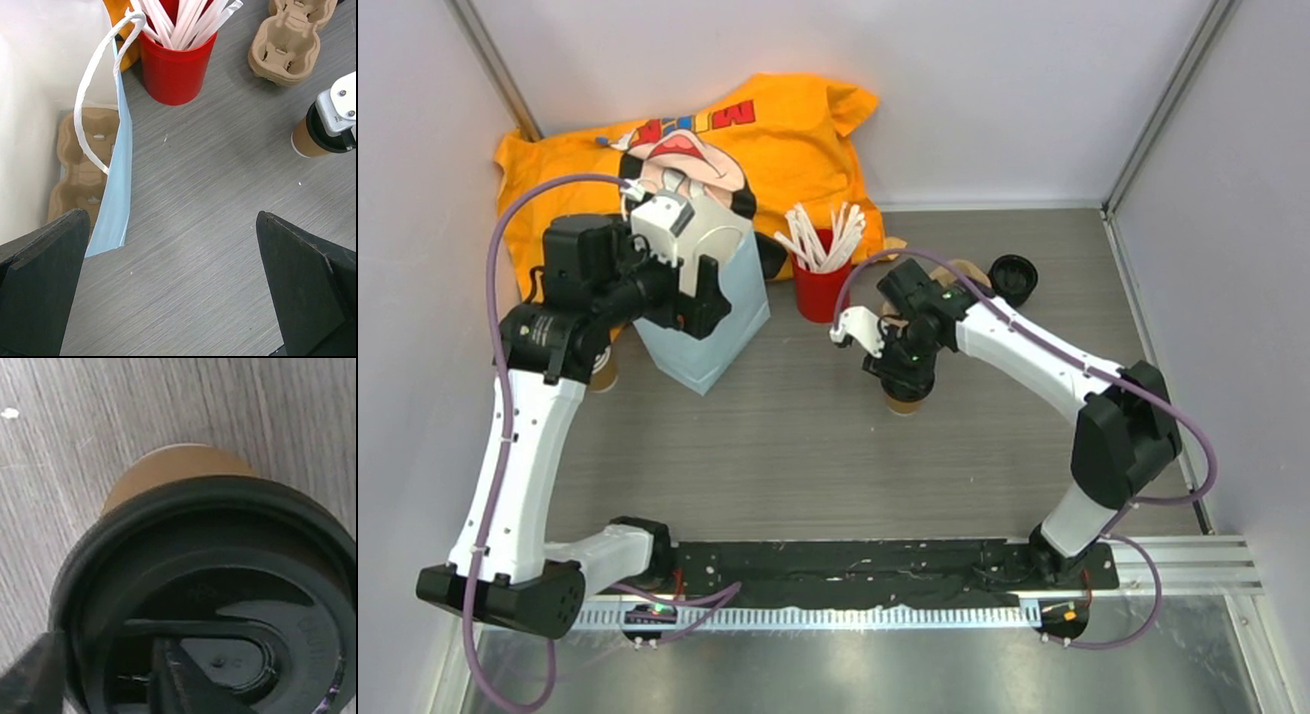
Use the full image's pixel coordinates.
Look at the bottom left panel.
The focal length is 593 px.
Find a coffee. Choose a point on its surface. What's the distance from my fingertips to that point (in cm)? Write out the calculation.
Where the fingertips would meet: at (107, 647), depth ≈ 14.9 cm
Coffee: at (237, 592), depth ≈ 13.7 cm
Ahead = object depth − fingertip depth = 13.7 − 14.9 = -1.2 cm
Right of the fingertips ≈ 3.0 cm
Down from the fingertips ≈ -1.4 cm
Distance = √(ahead² + right² + down²) = √((-1.2)² + 3.0² + (-1.4)²) = 3.5 cm
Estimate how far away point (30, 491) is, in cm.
23.5
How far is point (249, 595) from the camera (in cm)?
13.7
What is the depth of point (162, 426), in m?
0.223
